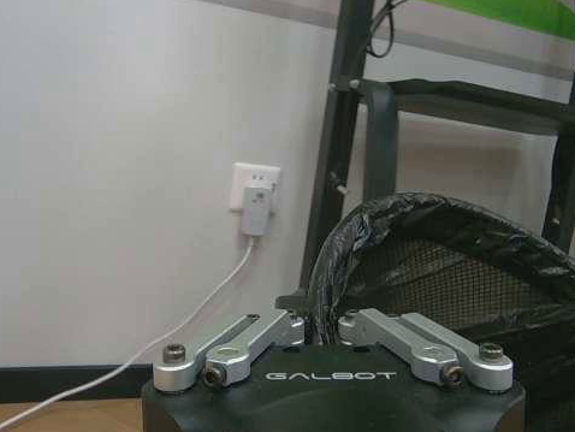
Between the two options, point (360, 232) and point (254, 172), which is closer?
point (360, 232)

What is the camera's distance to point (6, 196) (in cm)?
72.5

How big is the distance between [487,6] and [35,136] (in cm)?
85.3

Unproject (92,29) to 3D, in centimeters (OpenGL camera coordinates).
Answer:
(-29.9, 28.5, -71.1)

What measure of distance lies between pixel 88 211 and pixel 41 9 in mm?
312

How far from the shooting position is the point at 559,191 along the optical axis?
0.918m

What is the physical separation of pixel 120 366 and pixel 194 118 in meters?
0.447

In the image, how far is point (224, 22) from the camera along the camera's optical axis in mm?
766

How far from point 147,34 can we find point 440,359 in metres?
0.727

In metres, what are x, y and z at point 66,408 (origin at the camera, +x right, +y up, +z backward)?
(-0.362, -0.316, -0.790)

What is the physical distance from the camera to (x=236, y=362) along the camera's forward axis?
0.143m

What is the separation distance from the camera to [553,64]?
0.982 metres

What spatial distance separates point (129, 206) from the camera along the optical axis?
0.783 metres

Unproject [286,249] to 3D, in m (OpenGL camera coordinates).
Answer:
(0.000, -0.062, -0.882)

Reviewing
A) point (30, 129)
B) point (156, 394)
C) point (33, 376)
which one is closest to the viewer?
point (156, 394)

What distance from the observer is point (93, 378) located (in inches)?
32.13

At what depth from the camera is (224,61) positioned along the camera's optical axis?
78.0 cm

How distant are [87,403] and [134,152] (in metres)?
0.432

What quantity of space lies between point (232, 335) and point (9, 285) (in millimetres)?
724

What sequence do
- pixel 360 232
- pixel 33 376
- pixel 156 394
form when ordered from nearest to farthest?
1. pixel 156 394
2. pixel 360 232
3. pixel 33 376

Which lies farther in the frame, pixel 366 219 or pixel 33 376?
pixel 33 376

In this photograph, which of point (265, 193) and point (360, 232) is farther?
point (265, 193)

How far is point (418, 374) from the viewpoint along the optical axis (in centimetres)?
14.7
